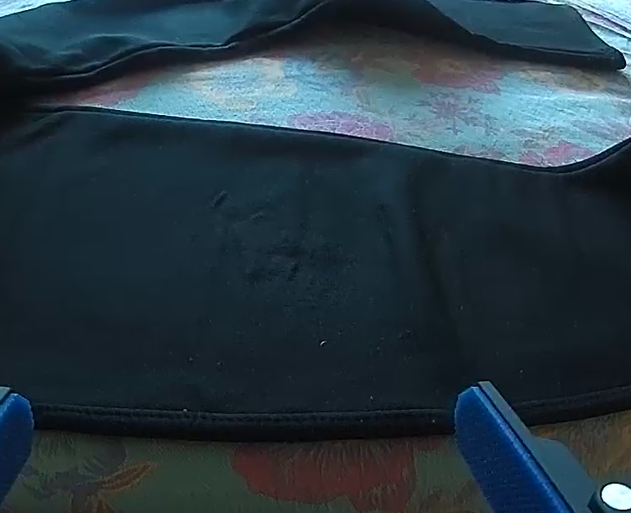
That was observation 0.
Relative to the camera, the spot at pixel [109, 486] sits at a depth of 157 mm.
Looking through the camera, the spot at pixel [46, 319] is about 196 mm away.
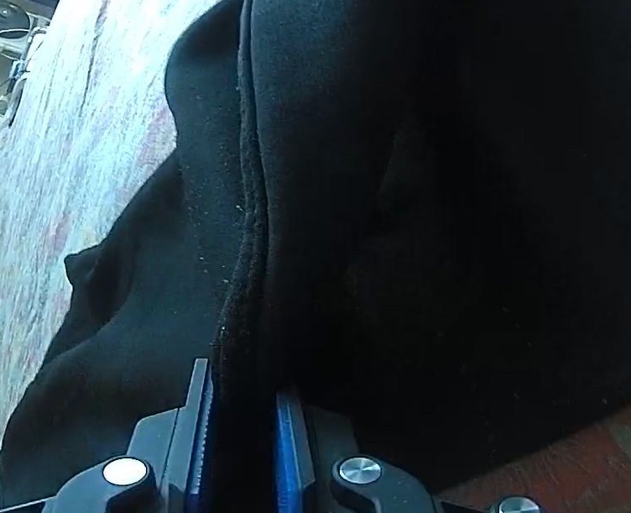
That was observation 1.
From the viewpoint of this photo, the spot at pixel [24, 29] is 2435 mm away.
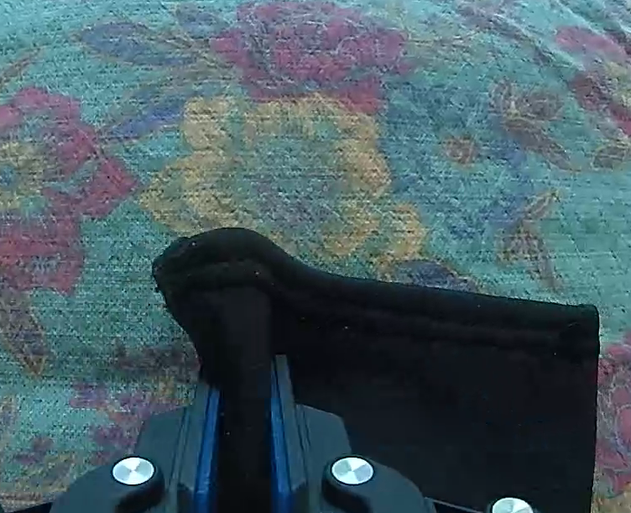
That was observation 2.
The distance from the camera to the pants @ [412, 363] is 131 mm.
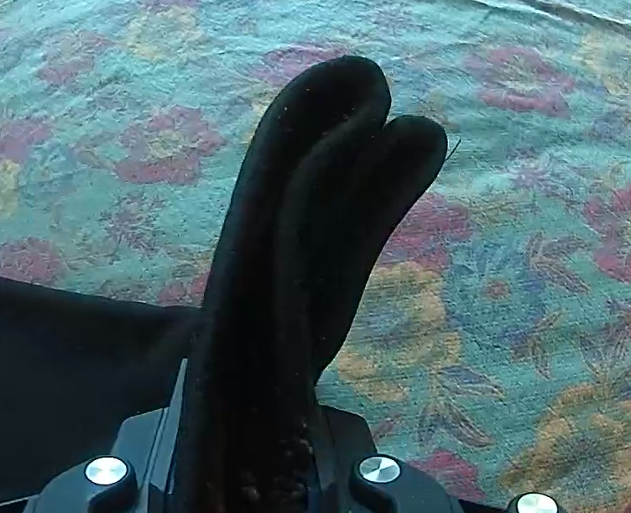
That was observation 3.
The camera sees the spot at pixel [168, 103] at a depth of 354 mm.
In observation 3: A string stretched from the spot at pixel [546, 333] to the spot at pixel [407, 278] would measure 85 mm.
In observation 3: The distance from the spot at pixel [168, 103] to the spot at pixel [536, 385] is 304 mm.
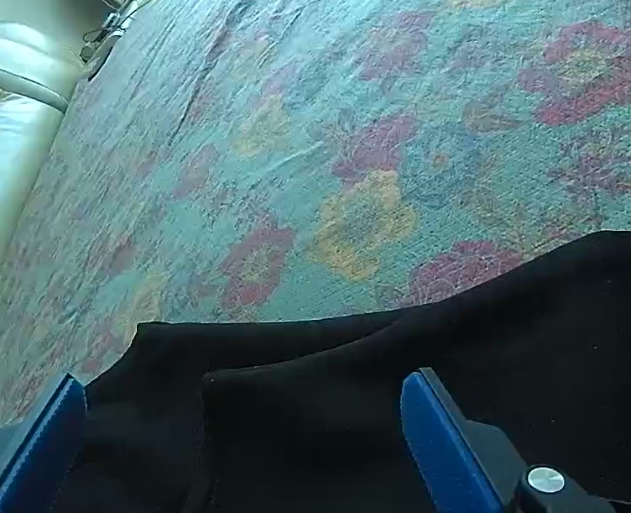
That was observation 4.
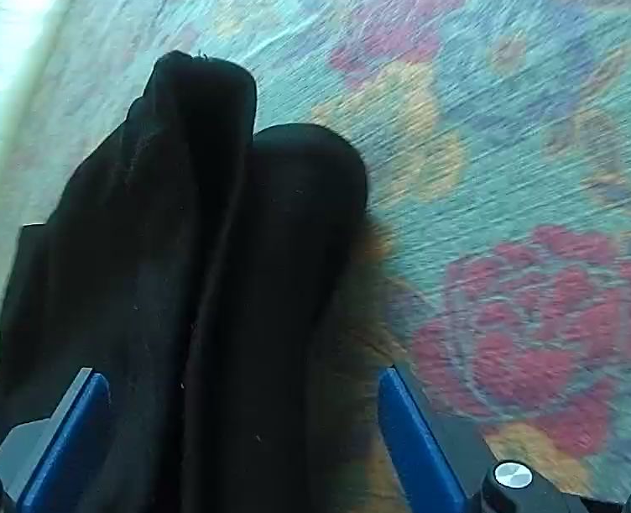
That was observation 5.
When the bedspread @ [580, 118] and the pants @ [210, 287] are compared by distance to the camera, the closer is the bedspread.
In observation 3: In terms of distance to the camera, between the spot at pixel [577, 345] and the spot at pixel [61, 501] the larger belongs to the spot at pixel [577, 345].
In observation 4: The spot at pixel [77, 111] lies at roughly 1538 mm from the camera.
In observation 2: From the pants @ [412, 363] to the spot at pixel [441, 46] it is 114 mm.
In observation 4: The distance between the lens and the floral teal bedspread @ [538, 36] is 273 mm.
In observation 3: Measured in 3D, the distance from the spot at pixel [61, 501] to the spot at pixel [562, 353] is 257 mm.
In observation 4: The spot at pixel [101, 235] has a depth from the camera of 709 mm.
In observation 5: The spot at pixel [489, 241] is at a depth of 141 mm.
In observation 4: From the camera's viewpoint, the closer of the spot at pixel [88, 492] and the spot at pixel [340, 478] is the spot at pixel [340, 478].
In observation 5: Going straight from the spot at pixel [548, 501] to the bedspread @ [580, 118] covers 102 mm.
